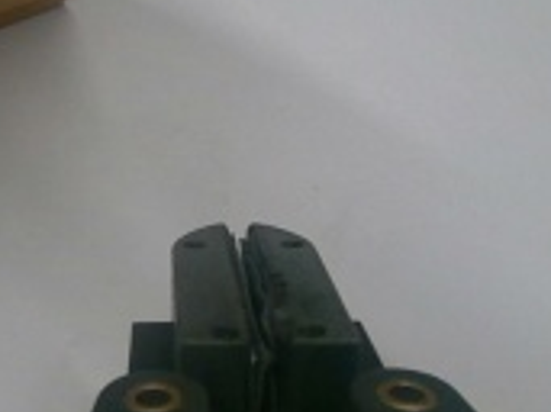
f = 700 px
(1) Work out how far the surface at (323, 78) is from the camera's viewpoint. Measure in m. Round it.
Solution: 0.20 m or so.
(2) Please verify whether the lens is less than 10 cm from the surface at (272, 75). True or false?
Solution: false
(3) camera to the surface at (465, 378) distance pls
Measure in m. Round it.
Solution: Approximately 0.16 m.
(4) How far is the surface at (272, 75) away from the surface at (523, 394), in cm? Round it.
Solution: Just about 10 cm.
